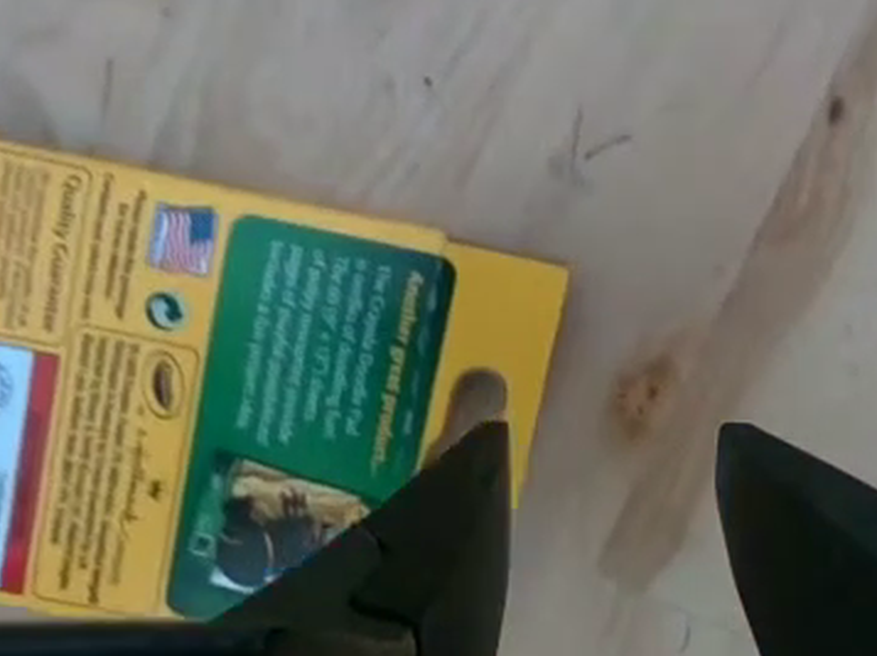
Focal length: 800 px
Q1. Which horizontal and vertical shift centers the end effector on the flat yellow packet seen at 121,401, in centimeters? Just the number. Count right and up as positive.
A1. -7.4, 0.2

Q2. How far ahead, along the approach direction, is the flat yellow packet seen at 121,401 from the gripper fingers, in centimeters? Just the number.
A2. 1.0

